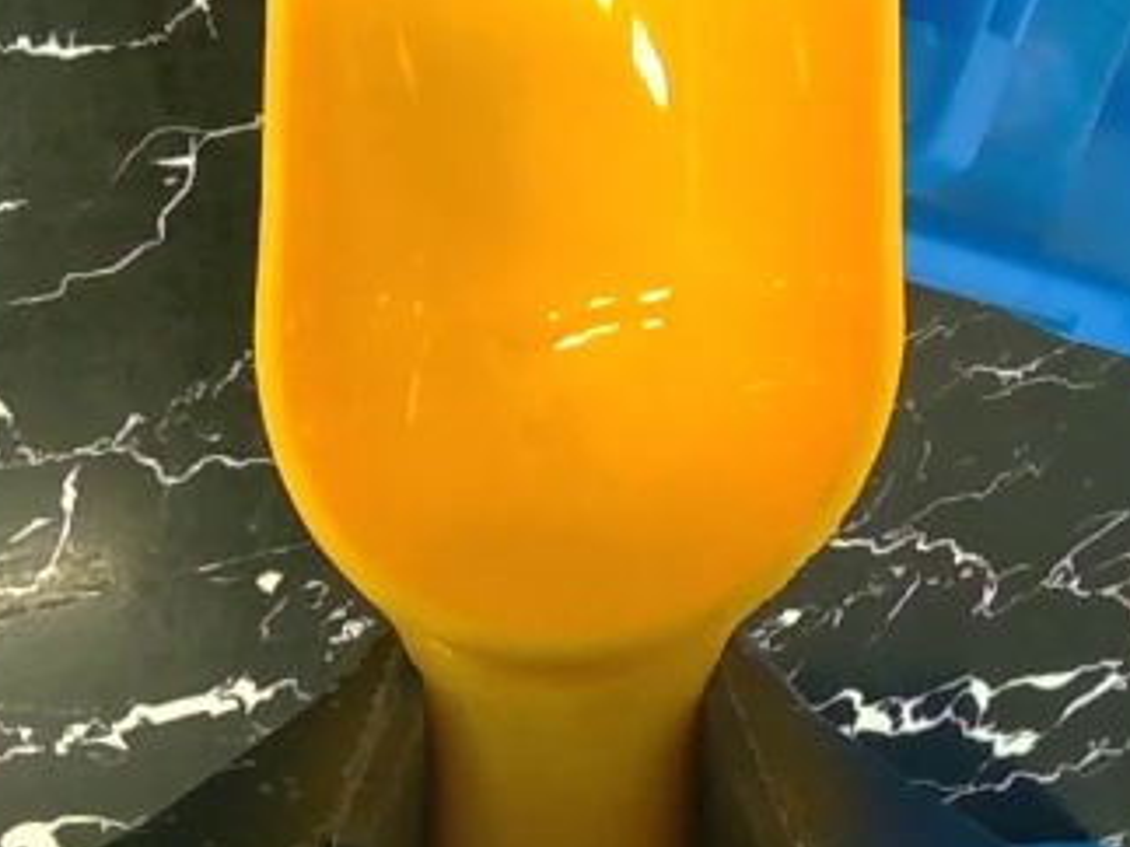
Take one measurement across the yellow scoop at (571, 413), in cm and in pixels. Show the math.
True size ≈ 5.2 cm
Endpoints: (267, 413), (883, 413)
Size in pixels = 883 - 267 = 616 px
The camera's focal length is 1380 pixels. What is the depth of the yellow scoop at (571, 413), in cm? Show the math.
Depth = focal length · true size / size in pixels = 1380 · 5.2 / 616 = 11.6 cm
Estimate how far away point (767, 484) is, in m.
0.111
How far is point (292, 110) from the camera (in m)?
0.114
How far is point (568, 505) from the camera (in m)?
0.110
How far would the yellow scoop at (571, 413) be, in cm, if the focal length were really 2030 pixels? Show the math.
Depth = focal length · true size / size in pixels = 2030 · 5.2 / 616 = 17.1 cm
